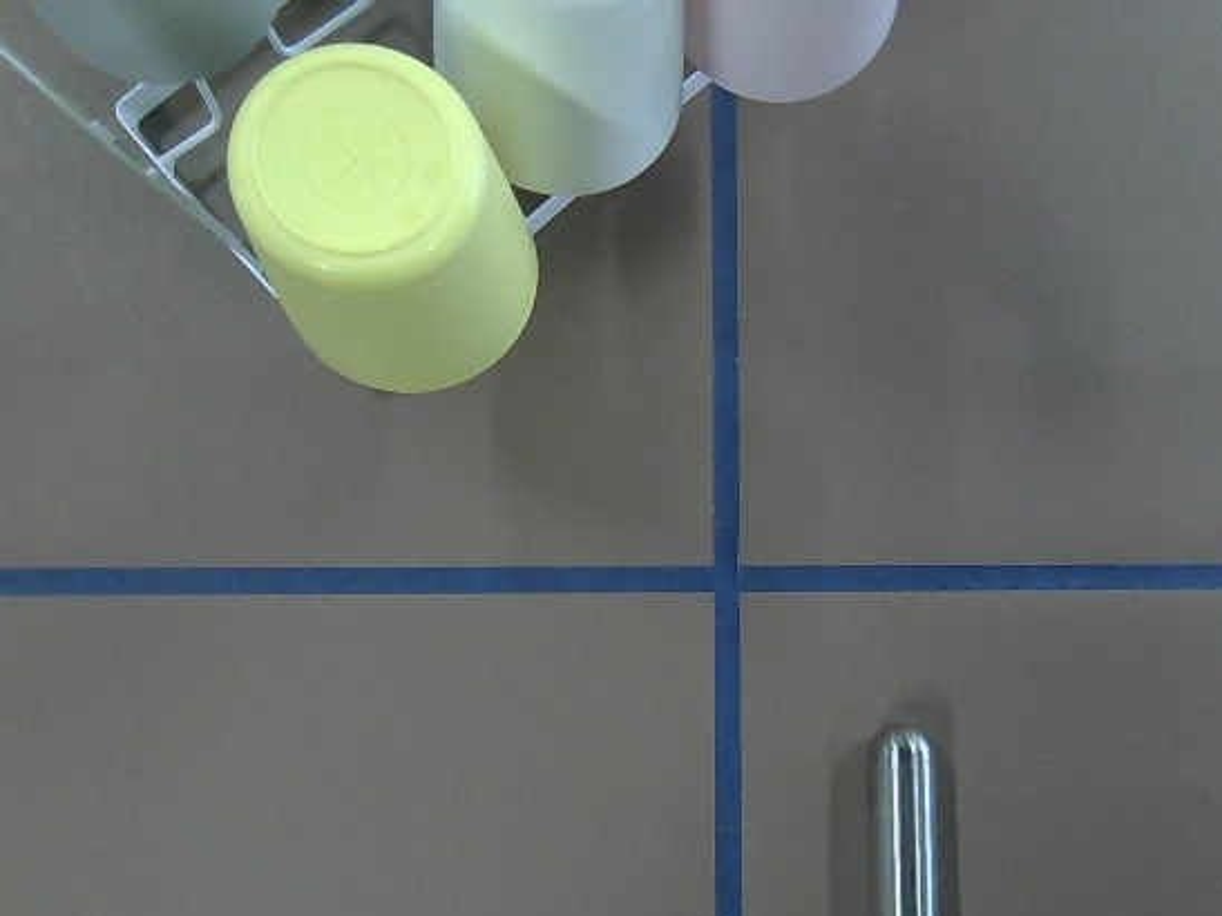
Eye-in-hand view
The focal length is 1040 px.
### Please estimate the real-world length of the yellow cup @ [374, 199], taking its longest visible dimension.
9.1 centimeters

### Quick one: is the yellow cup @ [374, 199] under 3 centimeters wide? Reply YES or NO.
NO

